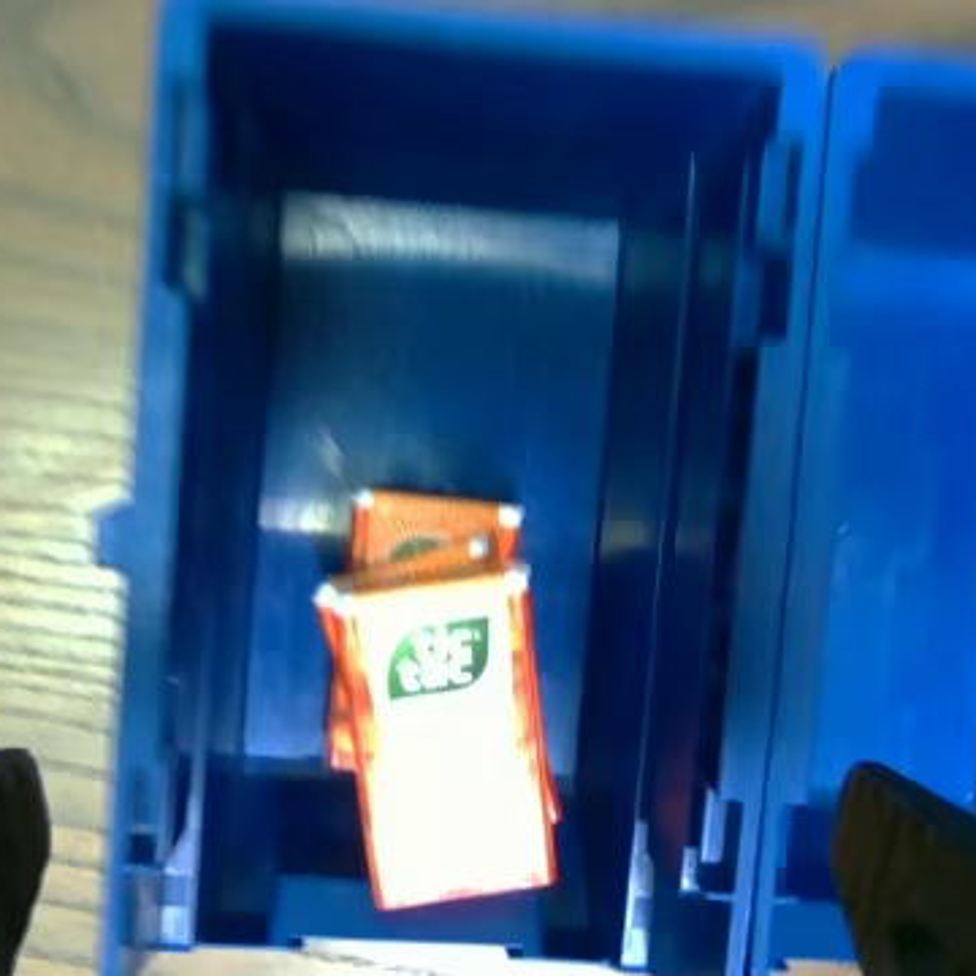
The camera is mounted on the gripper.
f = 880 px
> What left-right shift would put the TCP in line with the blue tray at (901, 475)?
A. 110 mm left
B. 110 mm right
B
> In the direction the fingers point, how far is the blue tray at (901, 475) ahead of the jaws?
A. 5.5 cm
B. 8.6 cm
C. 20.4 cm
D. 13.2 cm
D
